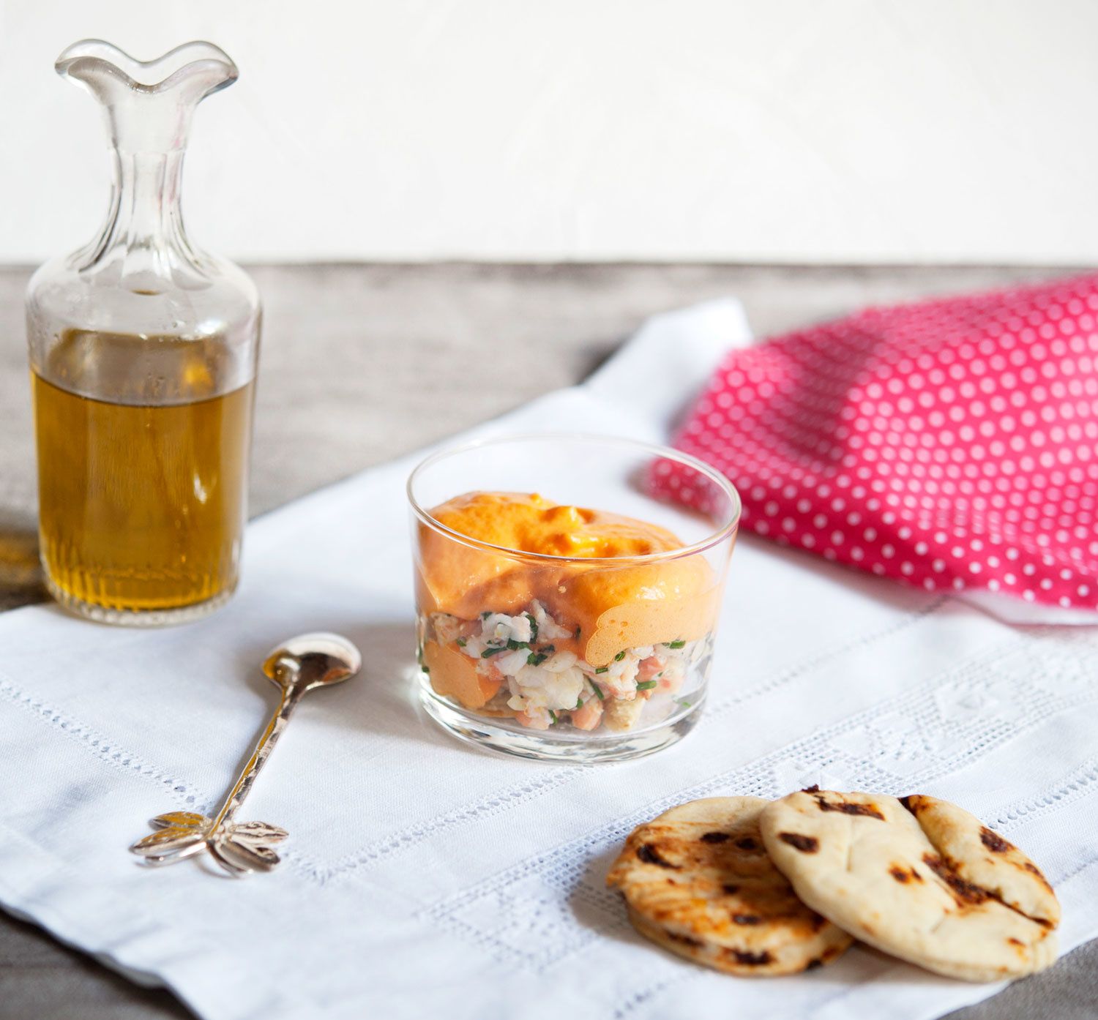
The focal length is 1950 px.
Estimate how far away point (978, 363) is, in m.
0.728
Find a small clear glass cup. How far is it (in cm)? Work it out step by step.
Pixel: (569, 609)
Edges: (506, 751), (635, 441)
Apparent size = √((635 - 506)² + (751 - 441)²) = 336 px
Real size ≈ 8.9 cm
Depth = focal length · real size / apparent size = 1950 · 8.9 / 336 = 51.7 cm
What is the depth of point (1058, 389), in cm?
72.9
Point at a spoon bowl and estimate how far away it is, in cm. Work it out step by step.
Pixel: (312, 661)
Edges: (263, 666), (361, 655)
Apparent size = √((361 - 263)² + (666 - 655)²) = 99 px
Real size ≈ 2.8 cm
Depth = focal length · real size / apparent size = 1950 · 2.8 / 99 = 55.2 cm
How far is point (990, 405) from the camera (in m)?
0.722
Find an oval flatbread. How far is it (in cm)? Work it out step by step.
Pixel: (898, 887)
Edges: (766, 808), (1041, 969)
Apparent size = √((1041 - 766)² + (969 - 808)²) = 319 px
Real size ≈ 7.3 cm
Depth = focal length · real size / apparent size = 1950 · 7.3 / 319 = 44.6 cm
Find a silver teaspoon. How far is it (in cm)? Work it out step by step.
Pixel: (255, 835)
Edges: (173, 862), (336, 634)
Apparent size = √((336 - 173)² + (862 - 634)²) = 280 px
Real size ≈ 6.9 cm
Depth = focal length · real size / apparent size = 1950 · 6.9 / 280 = 48.1 cm
